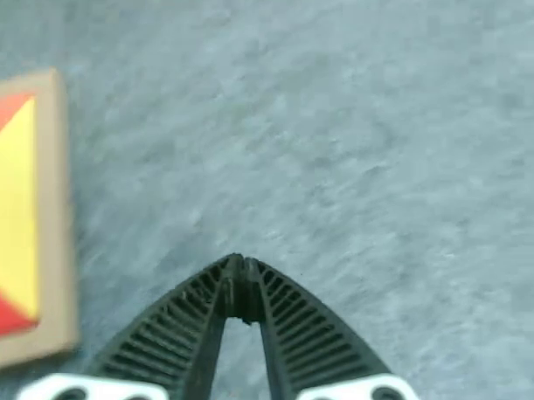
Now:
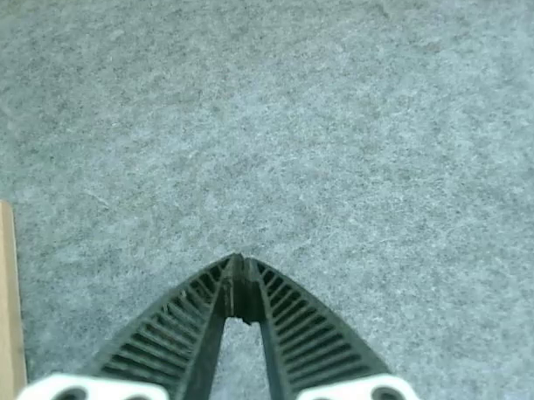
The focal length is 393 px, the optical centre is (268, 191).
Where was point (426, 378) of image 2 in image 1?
[495, 323]
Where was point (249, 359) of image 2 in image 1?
[306, 275]
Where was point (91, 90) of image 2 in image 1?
out of view
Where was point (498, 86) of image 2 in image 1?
out of view
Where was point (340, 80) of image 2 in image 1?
out of view
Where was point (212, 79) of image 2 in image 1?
out of view
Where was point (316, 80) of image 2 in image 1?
out of view
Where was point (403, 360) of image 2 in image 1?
[473, 301]
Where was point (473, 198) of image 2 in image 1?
out of view
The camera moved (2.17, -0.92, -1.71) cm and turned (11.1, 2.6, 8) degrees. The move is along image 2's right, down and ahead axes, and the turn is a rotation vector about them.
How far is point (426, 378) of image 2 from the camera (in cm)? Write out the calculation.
In image 1: (495, 323)
Lens distortion: small
Without the rotation = (495, 323) rotated by (-11.1, -2.6, -8) degrees = (511, 375)
Parallax in x = 511 − 426 = 85 px
Pixels from centre = 511 − 268 = 243 px
Depth = (focal length × move right − pixels from centre × move ahead) ÷ parallax = (393 × 2.17 − 243 × (-1.71)) ÷ 85 = (852.81 − (-415.53)) ÷ 85 = 1268.34 ÷ 85 = 14.9 cm
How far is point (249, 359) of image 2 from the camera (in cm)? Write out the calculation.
In image 1: (306, 275)
Lens distortion: small
Without the rotation = (306, 275) rotated by (-11.1, -2.6, -8) degrees = (307, 353)
Parallax in x = 307 − 249 = 58 px
Pixels from centre = 307 − 268 = 39 px
Depth = (focal length × move right − pixels from centre × move ahead) ÷ parallax = (393 × 2.17 − 39 × (-1.71)) ÷ 58 = (852.81 − (-66.69)) ÷ 58 = 919.5 ÷ 58 = 15.9 cm
